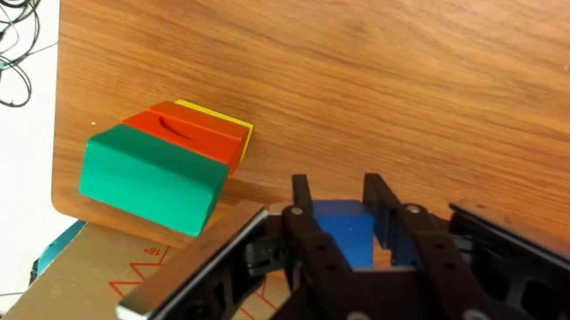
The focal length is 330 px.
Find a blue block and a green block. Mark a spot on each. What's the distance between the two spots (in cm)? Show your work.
Blue block: pixel (343, 216), depth: about 15.3 cm
Green block: pixel (145, 176), depth: about 14.6 cm
Difference across the image: about 9.2 cm
Depth difference = 15.3 - 14.6 = 0.7 cm
Distance = sqrt(difference across the image^2 + depth difference^2) = sqrt(9.2^2 + 0.7^2) = 9.2 cm
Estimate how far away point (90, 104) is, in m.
0.260
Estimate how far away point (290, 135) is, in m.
0.254
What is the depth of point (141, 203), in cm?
15.1
